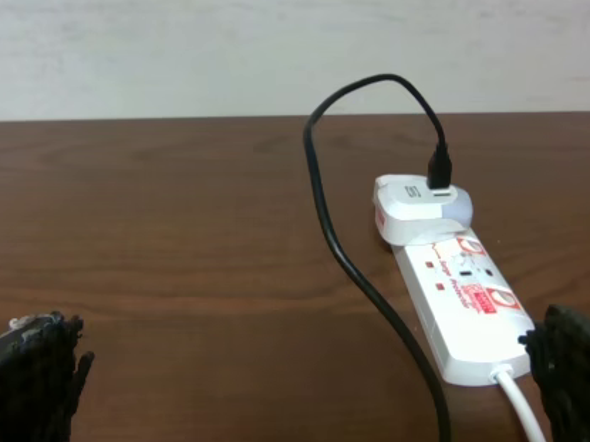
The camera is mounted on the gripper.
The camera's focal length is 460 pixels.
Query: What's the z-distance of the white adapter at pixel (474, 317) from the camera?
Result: About 28.7 cm.
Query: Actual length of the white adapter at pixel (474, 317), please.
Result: About 14.9 cm.
